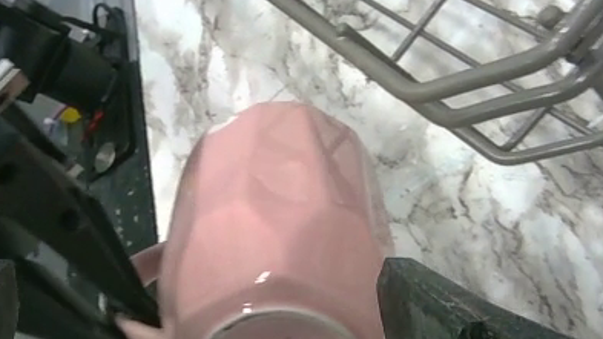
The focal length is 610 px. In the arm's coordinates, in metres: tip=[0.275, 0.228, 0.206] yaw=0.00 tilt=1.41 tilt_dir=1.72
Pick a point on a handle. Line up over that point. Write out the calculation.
Handle: at (151, 338)
Going straight down, the gripper lands at: (240, 282)
Error right in the picture ≈ -0.062 m
Error up in the picture ≈ 0.000 m
Picture right, in the arm's axes = (cos(yaw), sin(yaw)) = (cos(0.00), sin(0.00)) = (1.000, 0.000)
Picture up, in the arm's axes = (-sin(yaw), cos(yaw)) = (0.000, 1.000)
Move = error right × picture right + error up × picture up = -0.062 × (1.000, 0.000) + 0.000 × (0.000, 1.000) = (-0.062, 0.000) m
New position = tip + move = (0.275, 0.228) + (-0.062, 0.000) = (0.213, 0.228) m
Distance to move = √((-0.062)² + 0.000²) = 0.062 m
Already lined up (within 0.02 m)? 0.062 ≥ 0.02, so no
